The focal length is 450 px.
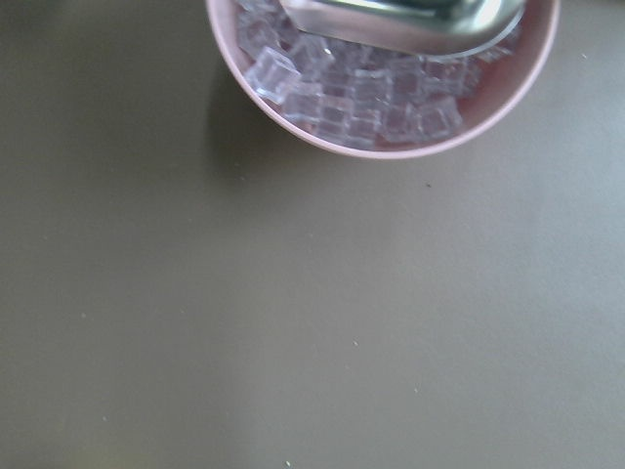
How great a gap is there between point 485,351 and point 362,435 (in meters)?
0.113

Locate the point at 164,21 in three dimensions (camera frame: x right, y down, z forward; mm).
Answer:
(-111, -158, 336)

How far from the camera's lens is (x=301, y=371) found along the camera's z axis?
13.20 inches

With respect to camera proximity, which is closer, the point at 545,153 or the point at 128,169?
the point at 128,169

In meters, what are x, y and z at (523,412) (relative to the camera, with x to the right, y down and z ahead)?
(0.162, 0.139, 0.347)

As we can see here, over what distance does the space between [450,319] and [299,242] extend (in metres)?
0.130

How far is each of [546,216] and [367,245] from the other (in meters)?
0.144

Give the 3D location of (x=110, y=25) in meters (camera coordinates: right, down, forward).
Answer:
(-0.150, -0.153, 0.332)

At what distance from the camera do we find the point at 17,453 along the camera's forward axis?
31.8 centimetres

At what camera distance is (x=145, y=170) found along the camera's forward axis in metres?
0.331

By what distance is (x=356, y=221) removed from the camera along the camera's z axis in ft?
1.123

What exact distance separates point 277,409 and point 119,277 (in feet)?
0.496

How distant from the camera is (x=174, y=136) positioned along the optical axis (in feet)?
1.094

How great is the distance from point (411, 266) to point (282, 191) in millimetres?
113

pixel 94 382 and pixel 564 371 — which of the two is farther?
pixel 564 371

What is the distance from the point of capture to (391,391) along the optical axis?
1.116ft

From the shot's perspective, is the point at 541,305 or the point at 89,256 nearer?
the point at 89,256

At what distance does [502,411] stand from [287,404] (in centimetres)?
16.5

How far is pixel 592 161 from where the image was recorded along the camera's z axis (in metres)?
0.358

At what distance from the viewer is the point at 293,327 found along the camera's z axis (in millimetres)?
336

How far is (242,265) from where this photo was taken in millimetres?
335
